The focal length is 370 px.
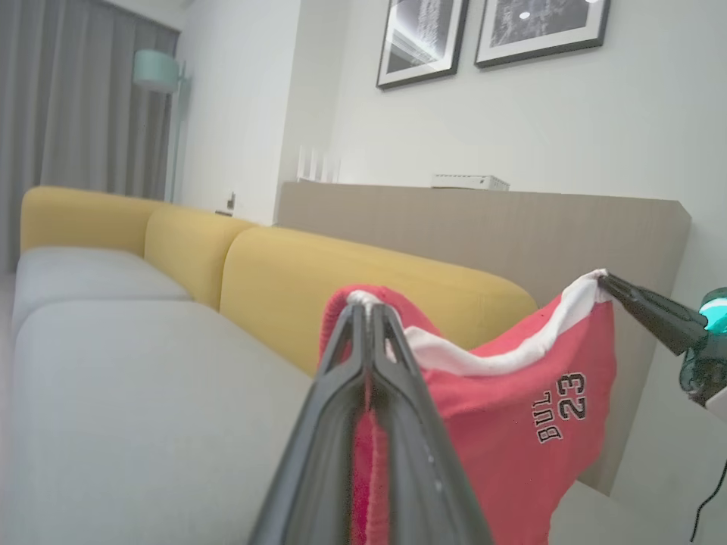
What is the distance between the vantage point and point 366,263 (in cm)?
93.8

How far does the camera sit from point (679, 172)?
0.92 m

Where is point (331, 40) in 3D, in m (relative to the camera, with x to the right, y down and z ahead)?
(-0.158, -1.144, 1.850)

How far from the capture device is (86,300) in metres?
1.20

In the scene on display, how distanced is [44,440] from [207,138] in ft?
7.64

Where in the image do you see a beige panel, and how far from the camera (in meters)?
(489, 219), 0.997 meters

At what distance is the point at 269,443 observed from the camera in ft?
1.99

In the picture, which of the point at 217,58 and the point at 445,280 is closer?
the point at 445,280

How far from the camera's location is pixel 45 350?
2.718 ft

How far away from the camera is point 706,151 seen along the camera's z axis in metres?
0.88

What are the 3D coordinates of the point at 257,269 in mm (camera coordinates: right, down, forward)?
(-364, -11, 1272)

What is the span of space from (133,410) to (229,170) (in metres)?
1.83

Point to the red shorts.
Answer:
(526,409)

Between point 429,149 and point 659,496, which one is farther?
point 429,149

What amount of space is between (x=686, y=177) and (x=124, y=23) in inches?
143.87

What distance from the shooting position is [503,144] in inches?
49.89

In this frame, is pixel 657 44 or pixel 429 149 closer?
pixel 657 44

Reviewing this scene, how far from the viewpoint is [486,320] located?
694mm

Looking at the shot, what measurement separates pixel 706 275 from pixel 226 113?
7.847 feet
